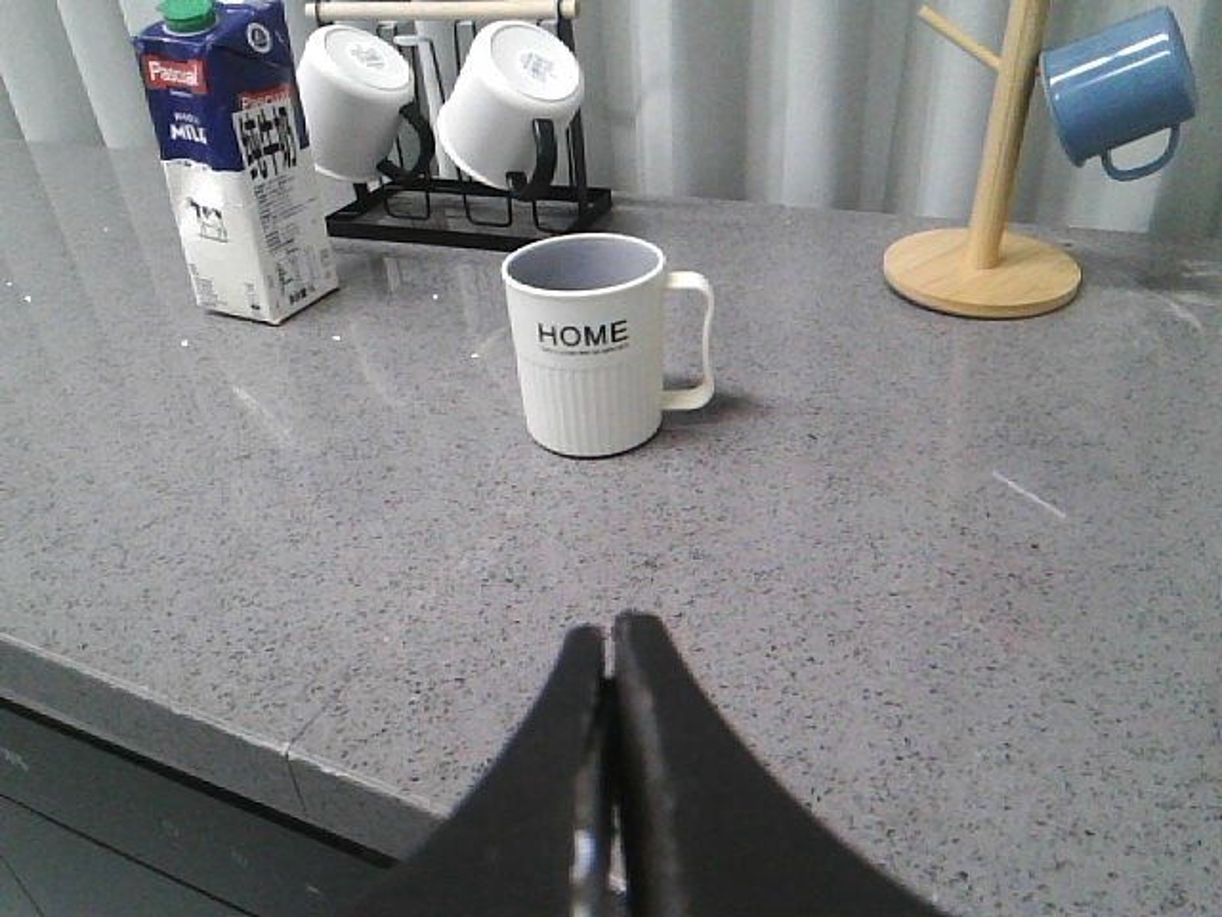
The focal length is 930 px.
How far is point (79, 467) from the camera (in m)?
0.522
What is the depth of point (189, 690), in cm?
36.1
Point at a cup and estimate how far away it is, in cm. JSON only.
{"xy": [592, 342], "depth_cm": 43.1}
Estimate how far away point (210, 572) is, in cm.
42.5
